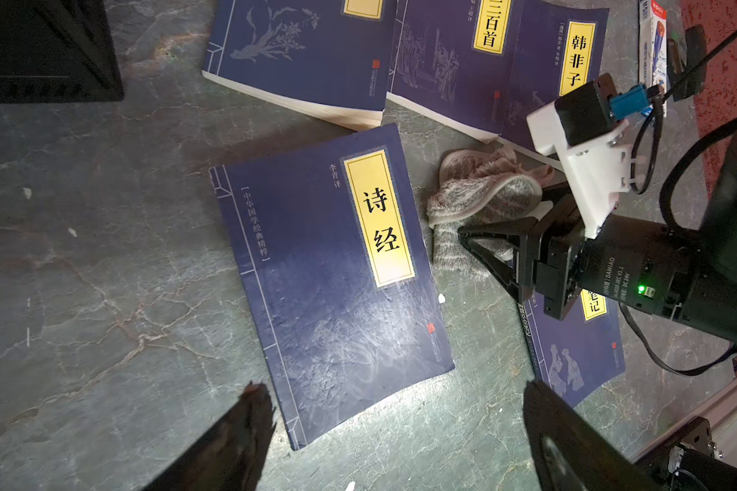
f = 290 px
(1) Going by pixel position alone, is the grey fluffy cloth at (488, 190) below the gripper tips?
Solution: no
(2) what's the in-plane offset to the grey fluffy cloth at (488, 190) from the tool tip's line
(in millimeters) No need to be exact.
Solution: right by 83; up by 2
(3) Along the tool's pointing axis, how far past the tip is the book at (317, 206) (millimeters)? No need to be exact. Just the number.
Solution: 128
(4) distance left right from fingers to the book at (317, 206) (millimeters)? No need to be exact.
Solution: left by 57
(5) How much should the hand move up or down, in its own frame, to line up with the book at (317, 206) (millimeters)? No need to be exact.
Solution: up by 12
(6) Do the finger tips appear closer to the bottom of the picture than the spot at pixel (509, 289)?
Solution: yes
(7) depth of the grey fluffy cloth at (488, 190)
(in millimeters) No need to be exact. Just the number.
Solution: 264
